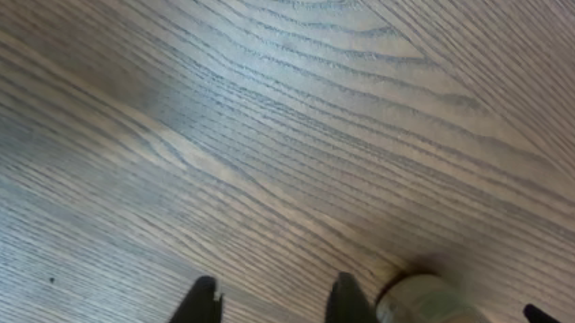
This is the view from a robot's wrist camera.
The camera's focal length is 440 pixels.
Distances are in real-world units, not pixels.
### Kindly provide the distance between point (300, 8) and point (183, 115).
Approximately 0.090 meters.

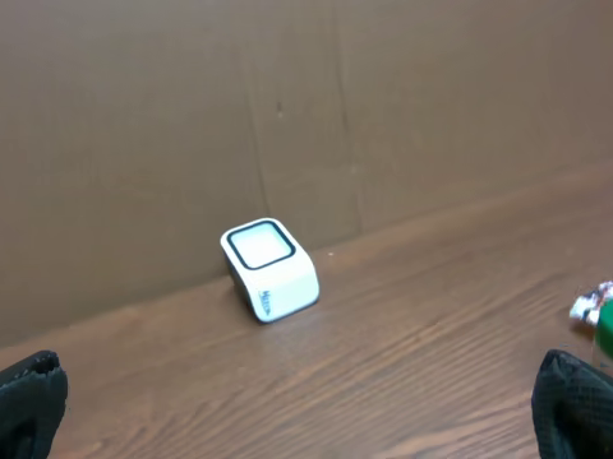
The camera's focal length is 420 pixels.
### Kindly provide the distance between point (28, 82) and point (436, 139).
Approximately 0.595 meters.

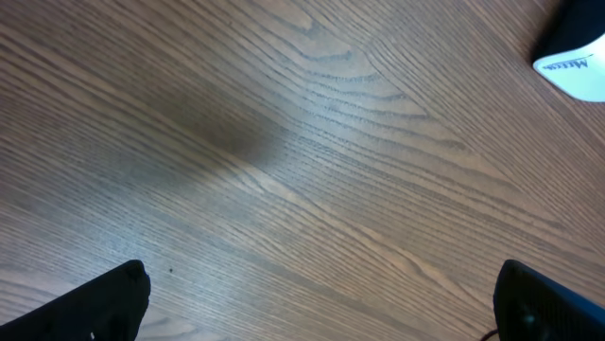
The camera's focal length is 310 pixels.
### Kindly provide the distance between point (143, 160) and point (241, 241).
Approximately 0.105 meters.

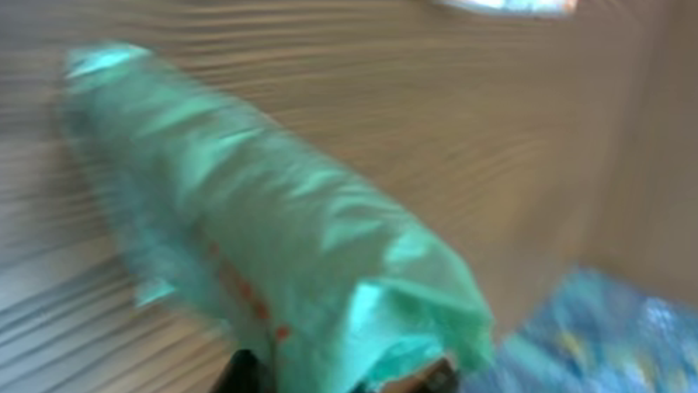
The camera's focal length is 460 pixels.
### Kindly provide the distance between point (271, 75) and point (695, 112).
Approximately 0.642 meters.

